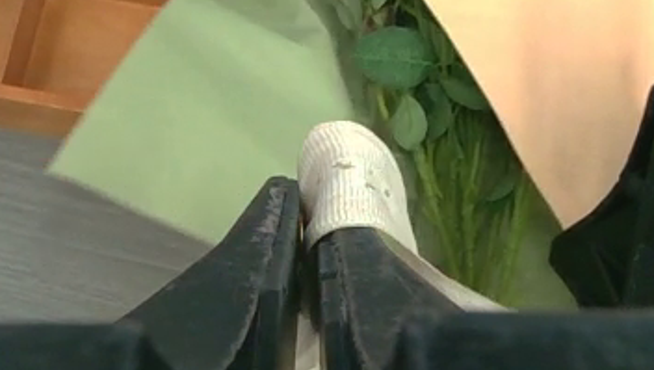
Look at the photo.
In this picture, how far from the camera is pixel <216, 257> (centimeters)? Reply in plain English.
About 10.6 cm from the camera.
In this photo, does pixel <13, 185> lie less than 20 cm from the point the shot was taken from? Yes or no?
no
Is pixel <116, 220> less than 20 cm out from the lens? Yes or no?
no
Out of pixel <636, 240> and pixel <359, 263>, which is closer in? Reply in plain English.
Should be pixel <359, 263>.
Report the depth value at pixel <123, 23>. Answer in centimeters. Reply in plain English.
Approximately 44.7 cm.
